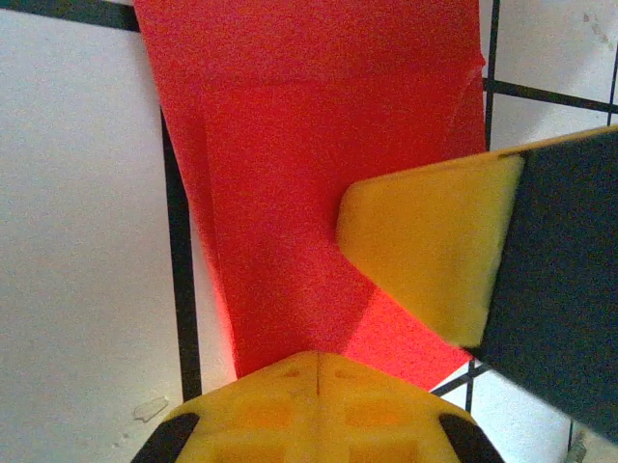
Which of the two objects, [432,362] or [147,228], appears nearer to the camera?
[147,228]

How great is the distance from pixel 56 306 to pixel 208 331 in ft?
0.090

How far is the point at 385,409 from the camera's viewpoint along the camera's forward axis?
0.071 m

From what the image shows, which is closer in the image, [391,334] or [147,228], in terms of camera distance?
[147,228]

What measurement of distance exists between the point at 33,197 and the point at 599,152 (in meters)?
0.085

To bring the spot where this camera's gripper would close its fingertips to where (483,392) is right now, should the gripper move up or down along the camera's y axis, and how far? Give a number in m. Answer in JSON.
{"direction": "down", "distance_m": 0.027}

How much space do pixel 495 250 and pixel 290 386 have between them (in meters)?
0.045

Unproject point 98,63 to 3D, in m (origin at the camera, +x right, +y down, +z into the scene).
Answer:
(-0.034, -0.027, 0.061)

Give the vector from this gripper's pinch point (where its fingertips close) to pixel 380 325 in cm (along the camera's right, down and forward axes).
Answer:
(1.9, -0.9, 1.1)

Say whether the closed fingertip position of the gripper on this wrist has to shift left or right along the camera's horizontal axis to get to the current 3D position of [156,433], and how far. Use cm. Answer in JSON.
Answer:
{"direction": "left", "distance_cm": 2.5}

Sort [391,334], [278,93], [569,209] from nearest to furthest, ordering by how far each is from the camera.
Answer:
[569,209] → [278,93] → [391,334]

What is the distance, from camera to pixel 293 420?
0.063 m

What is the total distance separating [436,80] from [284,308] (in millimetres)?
74

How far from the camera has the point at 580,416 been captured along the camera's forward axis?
0.199ft

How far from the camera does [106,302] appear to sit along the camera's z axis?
0.066 m

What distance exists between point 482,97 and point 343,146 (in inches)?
2.25

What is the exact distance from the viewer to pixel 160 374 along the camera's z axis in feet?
0.242

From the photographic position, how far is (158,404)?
0.244 ft

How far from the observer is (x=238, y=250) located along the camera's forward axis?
0.257ft

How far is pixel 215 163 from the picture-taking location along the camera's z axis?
0.241 feet

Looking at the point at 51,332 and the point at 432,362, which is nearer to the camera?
the point at 51,332

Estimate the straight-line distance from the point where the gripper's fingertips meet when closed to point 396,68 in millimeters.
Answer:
79

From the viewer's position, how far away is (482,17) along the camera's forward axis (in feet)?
0.372

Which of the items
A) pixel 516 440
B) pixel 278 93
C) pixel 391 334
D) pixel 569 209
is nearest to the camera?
pixel 569 209

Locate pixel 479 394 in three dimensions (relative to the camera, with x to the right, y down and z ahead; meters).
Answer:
(0.065, 0.061, 0.144)

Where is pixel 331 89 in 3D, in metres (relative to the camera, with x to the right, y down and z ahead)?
(0.005, -0.032, 0.086)

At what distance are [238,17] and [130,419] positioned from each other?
79 mm
